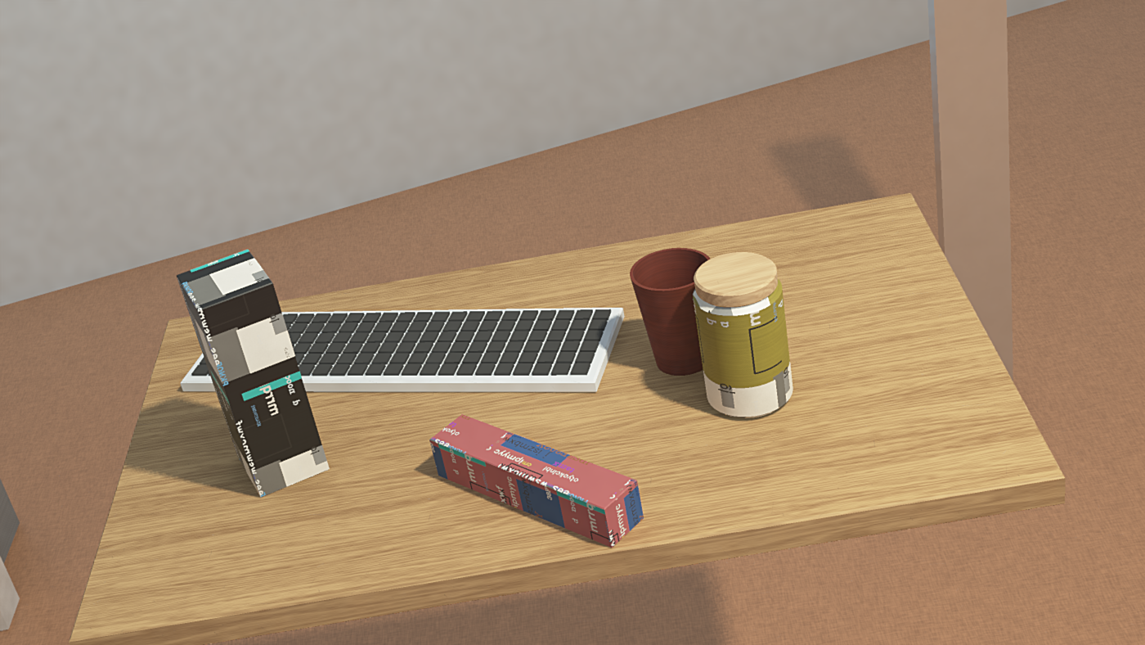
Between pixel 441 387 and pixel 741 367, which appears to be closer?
pixel 741 367

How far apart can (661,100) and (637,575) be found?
1.84 meters

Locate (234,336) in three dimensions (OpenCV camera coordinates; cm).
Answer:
(-28.8, 1.2, 134.2)

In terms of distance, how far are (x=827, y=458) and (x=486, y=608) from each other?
1.43 m

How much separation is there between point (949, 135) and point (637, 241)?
1.13m

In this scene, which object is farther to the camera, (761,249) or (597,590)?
(597,590)

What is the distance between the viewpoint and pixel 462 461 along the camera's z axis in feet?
4.48

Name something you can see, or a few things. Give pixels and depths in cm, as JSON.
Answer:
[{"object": "jar", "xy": [743, 335], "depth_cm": 135.0}, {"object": "box", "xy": [538, 480], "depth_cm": 130.8}]

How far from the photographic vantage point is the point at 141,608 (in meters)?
1.31

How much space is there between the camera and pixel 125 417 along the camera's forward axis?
3.38m

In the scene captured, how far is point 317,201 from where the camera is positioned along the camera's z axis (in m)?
4.04

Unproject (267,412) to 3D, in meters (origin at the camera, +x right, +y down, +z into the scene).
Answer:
(-0.268, 0.079, 1.387)

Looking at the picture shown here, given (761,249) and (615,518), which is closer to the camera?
(615,518)

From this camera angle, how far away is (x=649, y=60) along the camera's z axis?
13.586ft

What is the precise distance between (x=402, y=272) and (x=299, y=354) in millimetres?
2141

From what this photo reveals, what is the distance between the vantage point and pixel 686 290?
1.42 meters

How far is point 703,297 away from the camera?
135.2 cm

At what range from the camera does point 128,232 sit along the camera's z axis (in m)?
3.92
